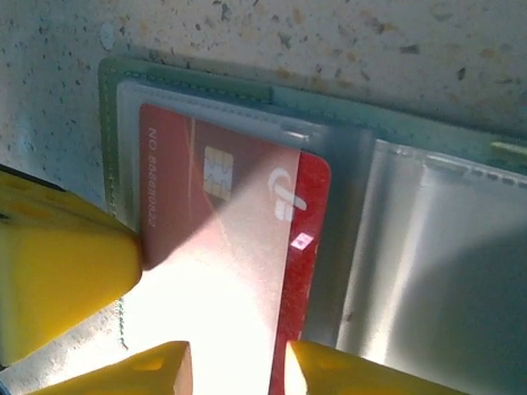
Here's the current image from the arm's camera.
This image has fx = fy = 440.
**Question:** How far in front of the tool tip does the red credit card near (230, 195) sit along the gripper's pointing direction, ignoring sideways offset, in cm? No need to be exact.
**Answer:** 2 cm

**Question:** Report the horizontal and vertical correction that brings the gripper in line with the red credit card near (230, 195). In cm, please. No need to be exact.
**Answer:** left by 0 cm and up by 3 cm

